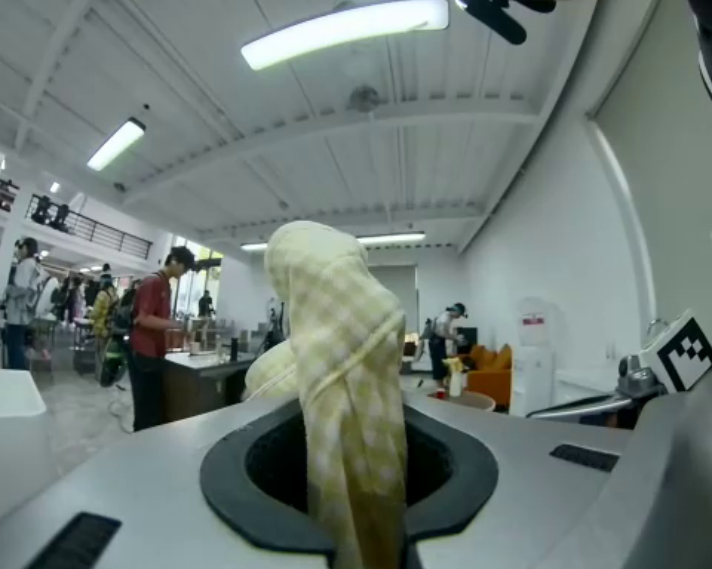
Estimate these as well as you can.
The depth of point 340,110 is 1.64 m.
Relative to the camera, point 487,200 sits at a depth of 2.89 m.
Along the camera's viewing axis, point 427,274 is 4.96 m out.
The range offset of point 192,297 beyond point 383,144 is 2.73 m.
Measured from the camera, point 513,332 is 2.65 m away.
